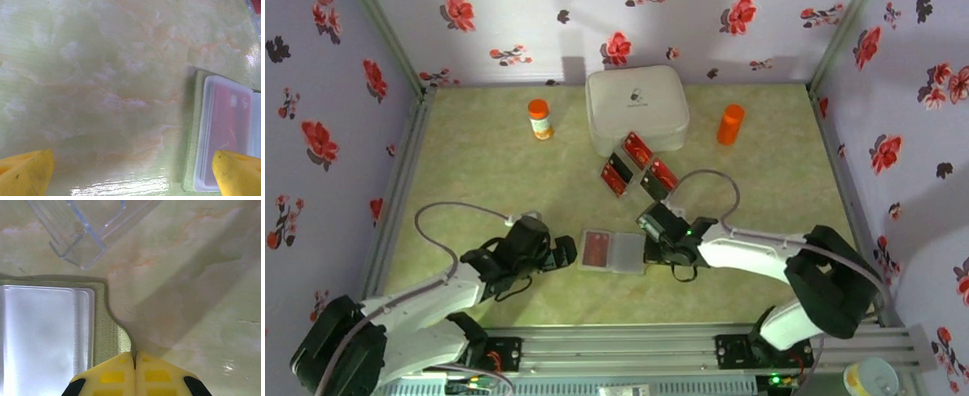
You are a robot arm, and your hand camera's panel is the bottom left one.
forward reach from fingertips to the card holder seen at (108, 334) = 22 mm
the card holder seen at (108, 334) side-to-side offset relative to the gripper = Left 18 mm
the card holder seen at (108, 334) above/below tool axis (wrist cam) = Up 1 mm
